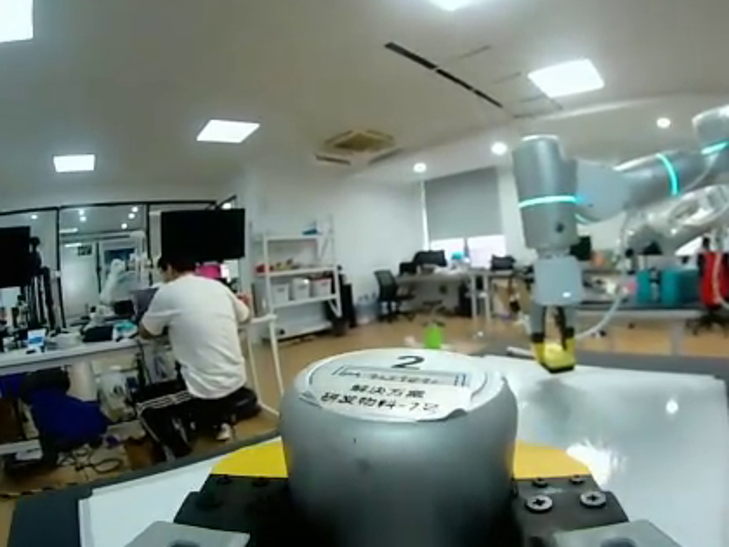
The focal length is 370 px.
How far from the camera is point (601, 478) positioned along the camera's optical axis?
302 mm

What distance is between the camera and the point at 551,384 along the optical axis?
0.614 metres

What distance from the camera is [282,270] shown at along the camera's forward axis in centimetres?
502.7

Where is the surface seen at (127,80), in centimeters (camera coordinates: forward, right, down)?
(229.7, -203.8, -160.5)

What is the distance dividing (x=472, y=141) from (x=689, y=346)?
363.4 cm

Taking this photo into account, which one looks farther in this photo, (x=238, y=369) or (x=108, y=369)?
(x=108, y=369)

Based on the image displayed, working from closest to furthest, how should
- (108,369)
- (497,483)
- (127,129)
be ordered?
(497,483) < (108,369) < (127,129)

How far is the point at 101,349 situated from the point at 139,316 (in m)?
0.373

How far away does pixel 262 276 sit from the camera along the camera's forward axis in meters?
4.936

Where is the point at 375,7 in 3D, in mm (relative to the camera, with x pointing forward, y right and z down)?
(1940, 17, -1729)

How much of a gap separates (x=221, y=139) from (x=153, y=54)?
1878 mm

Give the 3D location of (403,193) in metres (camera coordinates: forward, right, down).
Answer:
(6.185, 0.653, -1.372)

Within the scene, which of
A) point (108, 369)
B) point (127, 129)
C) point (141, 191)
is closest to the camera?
point (108, 369)

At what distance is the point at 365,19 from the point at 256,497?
2.671m

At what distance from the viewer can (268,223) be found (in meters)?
5.148

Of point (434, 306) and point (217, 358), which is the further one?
point (434, 306)

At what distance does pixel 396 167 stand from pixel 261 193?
205.6 centimetres

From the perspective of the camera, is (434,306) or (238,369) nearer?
(238,369)

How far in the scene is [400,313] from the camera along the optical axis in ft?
19.917

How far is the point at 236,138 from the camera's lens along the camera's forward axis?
12.976ft

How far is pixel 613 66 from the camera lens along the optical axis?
2.323 m

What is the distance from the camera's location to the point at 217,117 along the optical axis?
132.51 inches

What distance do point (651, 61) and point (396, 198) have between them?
4537 mm
